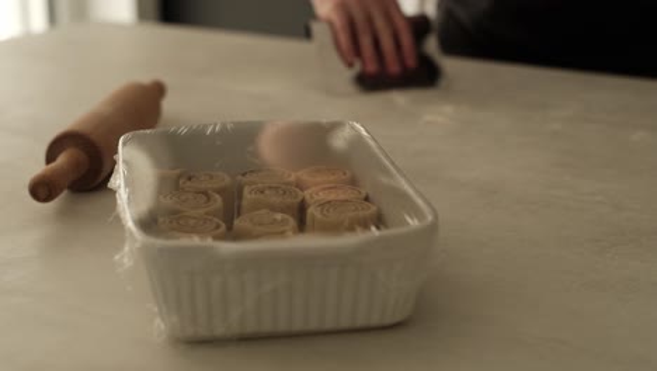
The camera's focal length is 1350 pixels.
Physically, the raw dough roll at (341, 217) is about 0.06 m in length.
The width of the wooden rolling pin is 0.06 m.
